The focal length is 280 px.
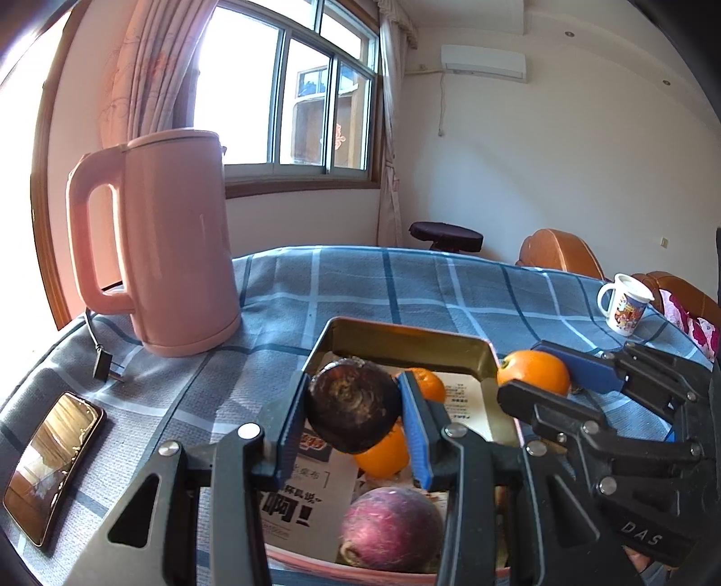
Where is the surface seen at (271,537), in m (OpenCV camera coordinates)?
(-0.043, 0.121, 0.103)

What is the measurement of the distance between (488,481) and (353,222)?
6.853 feet

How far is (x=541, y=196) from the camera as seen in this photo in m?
1.830

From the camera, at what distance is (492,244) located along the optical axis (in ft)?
7.341

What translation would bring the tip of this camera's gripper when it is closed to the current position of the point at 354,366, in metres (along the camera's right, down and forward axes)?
(0.001, -0.012, -0.023)

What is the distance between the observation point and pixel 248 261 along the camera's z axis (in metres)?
0.391

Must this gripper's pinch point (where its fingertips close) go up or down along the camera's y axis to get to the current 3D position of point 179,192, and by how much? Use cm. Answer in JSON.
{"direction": "up", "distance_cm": 14.3}

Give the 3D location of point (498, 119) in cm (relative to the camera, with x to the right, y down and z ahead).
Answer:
(127.1, -164.8, 173.2)

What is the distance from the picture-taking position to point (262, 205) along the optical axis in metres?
1.204

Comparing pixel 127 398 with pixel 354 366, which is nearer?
pixel 354 366

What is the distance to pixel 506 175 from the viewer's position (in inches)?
75.54

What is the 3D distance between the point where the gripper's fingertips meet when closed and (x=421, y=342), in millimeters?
130

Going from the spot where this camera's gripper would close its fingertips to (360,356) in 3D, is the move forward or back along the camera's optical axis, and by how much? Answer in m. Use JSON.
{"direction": "forward", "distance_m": 0.134}

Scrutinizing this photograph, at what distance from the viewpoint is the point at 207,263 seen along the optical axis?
10.09 inches

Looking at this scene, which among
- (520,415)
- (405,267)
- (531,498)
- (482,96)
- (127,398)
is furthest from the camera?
(482,96)

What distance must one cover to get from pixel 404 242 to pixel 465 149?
107.1 cm

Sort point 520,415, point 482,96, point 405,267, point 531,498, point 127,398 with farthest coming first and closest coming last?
point 482,96 > point 405,267 > point 127,398 > point 520,415 > point 531,498

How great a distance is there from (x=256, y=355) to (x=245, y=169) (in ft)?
3.814

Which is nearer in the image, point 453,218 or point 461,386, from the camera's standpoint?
point 461,386

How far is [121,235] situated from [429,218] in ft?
8.394

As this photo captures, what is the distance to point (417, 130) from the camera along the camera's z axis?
212.1 centimetres

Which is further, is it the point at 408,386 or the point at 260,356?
the point at 260,356

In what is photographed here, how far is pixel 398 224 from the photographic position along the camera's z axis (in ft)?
7.780

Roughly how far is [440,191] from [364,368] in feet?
8.416

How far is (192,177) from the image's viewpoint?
208mm

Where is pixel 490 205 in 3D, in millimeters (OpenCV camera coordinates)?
(1222, -917, 2108)

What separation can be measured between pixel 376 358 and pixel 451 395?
0.081m
